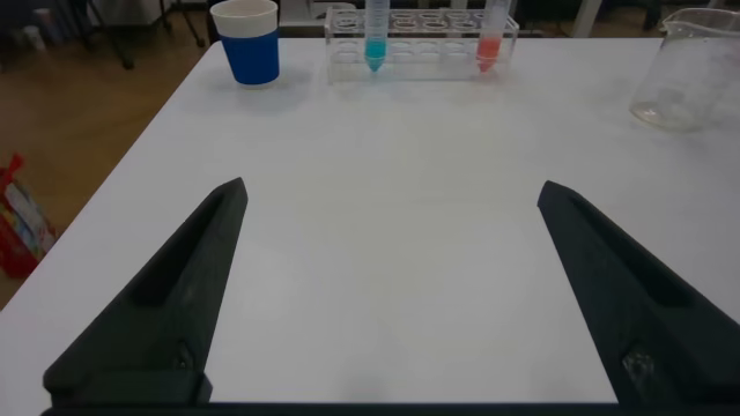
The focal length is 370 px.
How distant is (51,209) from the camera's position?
53.53 inches

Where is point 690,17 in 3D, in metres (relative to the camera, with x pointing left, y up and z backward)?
(-0.352, 0.204, -0.399)

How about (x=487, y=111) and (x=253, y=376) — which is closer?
(x=253, y=376)

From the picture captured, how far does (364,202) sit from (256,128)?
0.552ft

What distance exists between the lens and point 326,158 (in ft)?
1.229

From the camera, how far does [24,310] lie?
0.825 ft

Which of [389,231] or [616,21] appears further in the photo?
[616,21]

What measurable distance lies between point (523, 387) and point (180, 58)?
8.822 ft

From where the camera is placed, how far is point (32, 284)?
0.871ft

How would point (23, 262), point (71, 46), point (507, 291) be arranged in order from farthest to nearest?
point (71, 46)
point (23, 262)
point (507, 291)

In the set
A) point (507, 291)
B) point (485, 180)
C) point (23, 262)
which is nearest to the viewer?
point (507, 291)

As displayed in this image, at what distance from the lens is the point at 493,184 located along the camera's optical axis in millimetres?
347

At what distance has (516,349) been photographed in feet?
0.765

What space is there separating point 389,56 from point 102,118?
1.895 meters

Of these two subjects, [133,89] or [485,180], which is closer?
[485,180]

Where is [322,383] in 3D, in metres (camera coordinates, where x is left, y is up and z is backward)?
(0.024, -0.103, -0.218)

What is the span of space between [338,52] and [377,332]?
1.378ft

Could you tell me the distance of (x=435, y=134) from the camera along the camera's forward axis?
408mm

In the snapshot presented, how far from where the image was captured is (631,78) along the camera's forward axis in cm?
51.6

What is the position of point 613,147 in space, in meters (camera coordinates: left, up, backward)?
(-0.264, 0.063, -0.393)

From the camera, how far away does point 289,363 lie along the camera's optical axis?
8.92 inches

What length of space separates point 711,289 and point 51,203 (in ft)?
5.917

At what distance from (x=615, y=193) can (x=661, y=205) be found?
0.037 metres
